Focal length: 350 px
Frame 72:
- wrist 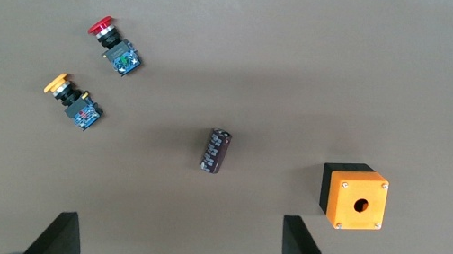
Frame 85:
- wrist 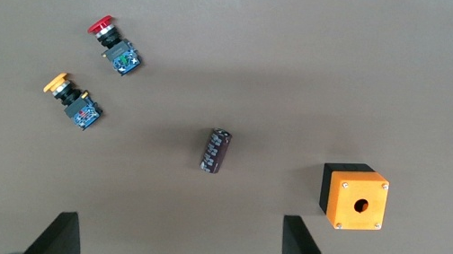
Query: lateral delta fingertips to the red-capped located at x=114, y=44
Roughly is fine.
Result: 11 centimeters left
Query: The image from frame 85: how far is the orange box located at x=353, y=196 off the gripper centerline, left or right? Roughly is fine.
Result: 22 centimeters right
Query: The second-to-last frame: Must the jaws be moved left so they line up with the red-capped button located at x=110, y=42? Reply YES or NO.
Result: YES
